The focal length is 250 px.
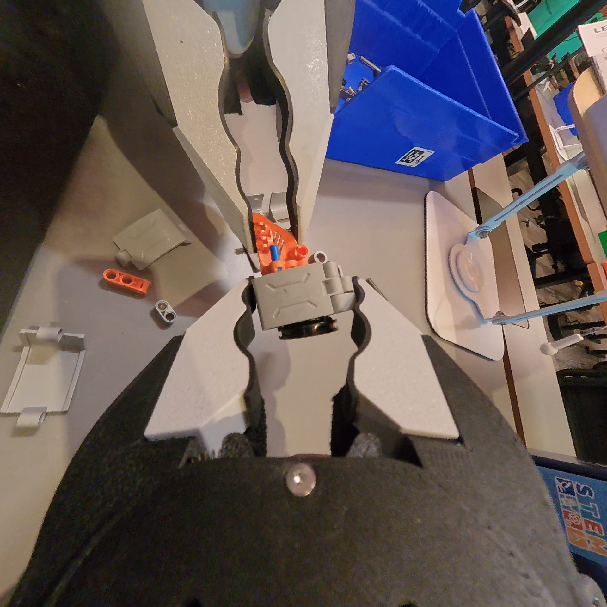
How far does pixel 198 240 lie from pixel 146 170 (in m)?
0.059

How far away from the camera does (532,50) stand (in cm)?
68.7

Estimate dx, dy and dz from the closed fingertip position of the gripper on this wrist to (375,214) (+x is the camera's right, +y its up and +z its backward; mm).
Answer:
(84, 91, -150)

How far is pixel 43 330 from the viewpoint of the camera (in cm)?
11.8

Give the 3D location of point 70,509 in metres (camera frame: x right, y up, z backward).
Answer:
(-0.044, -0.039, -0.048)

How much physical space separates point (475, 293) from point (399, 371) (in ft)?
1.161

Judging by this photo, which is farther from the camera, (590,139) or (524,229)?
(524,229)

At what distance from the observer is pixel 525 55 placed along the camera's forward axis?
0.698 metres

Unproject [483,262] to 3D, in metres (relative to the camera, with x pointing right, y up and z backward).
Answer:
(0.284, 0.064, -0.401)

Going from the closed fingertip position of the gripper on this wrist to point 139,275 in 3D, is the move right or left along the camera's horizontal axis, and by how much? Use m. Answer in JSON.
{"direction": "left", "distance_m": 0.106}

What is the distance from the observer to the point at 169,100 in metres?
0.102

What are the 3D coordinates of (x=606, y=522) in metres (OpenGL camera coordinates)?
(0.235, -0.170, -0.198)

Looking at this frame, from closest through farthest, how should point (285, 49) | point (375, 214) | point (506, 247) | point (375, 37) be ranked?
point (285, 49) < point (375, 214) < point (375, 37) < point (506, 247)

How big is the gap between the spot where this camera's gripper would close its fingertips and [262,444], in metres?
0.117

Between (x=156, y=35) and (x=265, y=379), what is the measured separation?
7.18 inches

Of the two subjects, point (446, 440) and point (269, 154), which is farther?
point (269, 154)

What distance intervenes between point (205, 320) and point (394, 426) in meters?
0.073

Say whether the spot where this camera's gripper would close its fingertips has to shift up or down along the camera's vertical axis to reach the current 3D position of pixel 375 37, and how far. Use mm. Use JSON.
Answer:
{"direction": "up", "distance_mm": 350}

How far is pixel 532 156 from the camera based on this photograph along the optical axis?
163.9cm

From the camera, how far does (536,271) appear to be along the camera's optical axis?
7.630ft

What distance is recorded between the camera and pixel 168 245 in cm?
15.9

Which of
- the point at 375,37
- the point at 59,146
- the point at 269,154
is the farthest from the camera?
the point at 375,37

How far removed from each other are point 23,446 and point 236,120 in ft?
0.885

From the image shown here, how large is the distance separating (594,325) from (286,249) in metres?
3.536

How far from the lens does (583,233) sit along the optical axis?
4.132 feet

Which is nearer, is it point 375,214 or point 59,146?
point 59,146

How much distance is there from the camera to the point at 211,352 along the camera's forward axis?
0.272ft
